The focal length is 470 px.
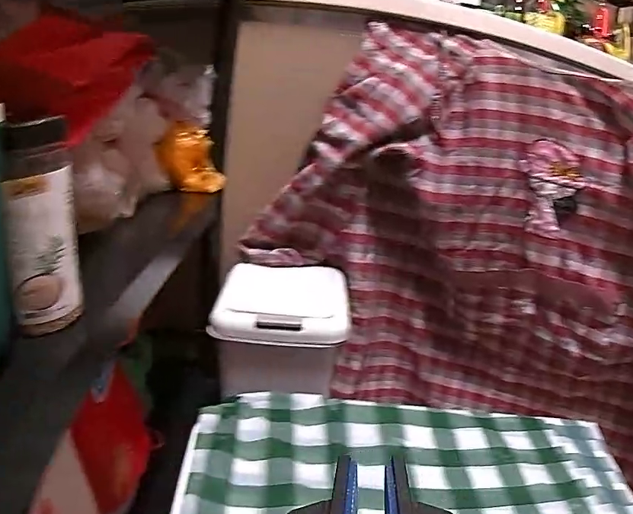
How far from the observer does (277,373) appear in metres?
0.636

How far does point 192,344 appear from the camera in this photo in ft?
2.863

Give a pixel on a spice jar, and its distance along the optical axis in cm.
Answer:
(40, 237), 28.5 cm

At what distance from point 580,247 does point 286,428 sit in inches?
20.87

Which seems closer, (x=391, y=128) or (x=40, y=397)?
(x=40, y=397)

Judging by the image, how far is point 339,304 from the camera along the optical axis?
68.7cm

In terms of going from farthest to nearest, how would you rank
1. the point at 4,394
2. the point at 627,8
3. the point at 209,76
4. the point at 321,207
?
the point at 627,8 → the point at 321,207 → the point at 209,76 → the point at 4,394

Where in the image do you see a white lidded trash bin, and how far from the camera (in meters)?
(280,314), 0.636 meters

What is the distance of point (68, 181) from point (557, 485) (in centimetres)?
52.5

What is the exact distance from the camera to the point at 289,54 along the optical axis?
72.8 centimetres

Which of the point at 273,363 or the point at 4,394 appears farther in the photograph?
the point at 273,363

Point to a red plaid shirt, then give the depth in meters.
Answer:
(562, 237), 0.673 meters

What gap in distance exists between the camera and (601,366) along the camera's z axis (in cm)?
65.5

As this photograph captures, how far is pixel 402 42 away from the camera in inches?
28.38

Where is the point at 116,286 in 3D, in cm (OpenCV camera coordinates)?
(-17.9, 2.0, 39.2)

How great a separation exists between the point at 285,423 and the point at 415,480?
0.483 ft

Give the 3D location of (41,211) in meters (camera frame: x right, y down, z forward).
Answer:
(-0.187, -0.040, 0.281)

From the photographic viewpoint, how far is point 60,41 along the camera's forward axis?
1.074ft

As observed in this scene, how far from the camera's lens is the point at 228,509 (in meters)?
0.351

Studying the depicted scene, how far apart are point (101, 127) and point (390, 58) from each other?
0.454m

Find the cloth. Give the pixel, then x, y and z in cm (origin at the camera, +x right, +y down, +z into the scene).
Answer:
[486,466], at (17.4, 21.2, 42.3)
